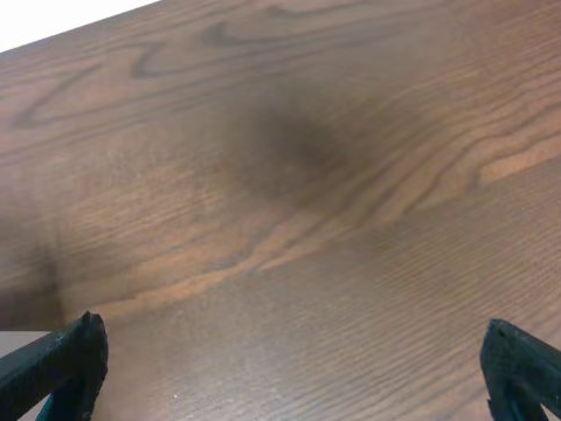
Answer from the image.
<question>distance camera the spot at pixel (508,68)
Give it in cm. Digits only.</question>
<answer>38.8</answer>
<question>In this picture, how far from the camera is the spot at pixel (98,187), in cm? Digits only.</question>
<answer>38.1</answer>
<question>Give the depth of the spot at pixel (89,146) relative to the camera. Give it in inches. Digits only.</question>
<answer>15.6</answer>
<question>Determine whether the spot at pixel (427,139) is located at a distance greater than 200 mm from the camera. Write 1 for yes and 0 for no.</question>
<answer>1</answer>
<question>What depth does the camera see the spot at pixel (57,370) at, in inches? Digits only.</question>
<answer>3.1</answer>
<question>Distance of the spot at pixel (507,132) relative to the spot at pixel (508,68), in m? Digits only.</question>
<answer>0.079</answer>
